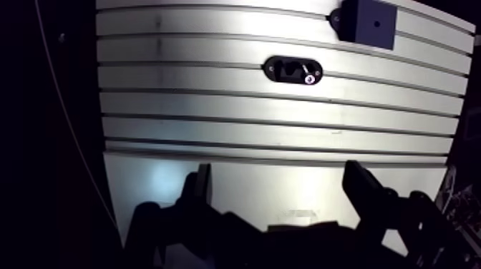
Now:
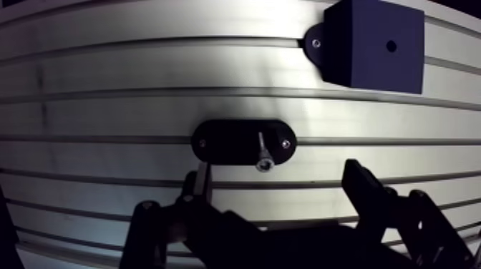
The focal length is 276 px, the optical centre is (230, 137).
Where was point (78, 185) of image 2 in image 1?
[178, 96]
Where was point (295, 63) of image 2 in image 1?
[324, 28]
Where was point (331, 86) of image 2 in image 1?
[343, 43]
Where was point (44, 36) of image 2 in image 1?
out of view
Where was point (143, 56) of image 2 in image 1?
[237, 15]
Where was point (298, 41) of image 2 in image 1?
[326, 16]
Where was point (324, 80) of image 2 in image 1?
[340, 39]
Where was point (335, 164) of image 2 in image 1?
[343, 89]
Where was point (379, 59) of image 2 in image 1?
[370, 29]
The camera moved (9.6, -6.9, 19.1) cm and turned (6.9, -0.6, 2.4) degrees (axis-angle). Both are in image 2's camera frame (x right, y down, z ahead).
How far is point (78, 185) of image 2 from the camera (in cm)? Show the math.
Same point in image 1: (178, 96)
Lens distortion: too large to triangulate
Depth ~ 29.6 cm
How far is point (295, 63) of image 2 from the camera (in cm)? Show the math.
Same point in image 1: (324, 28)
Lens distortion: too large to triangulate
Depth ~ 25.7 cm
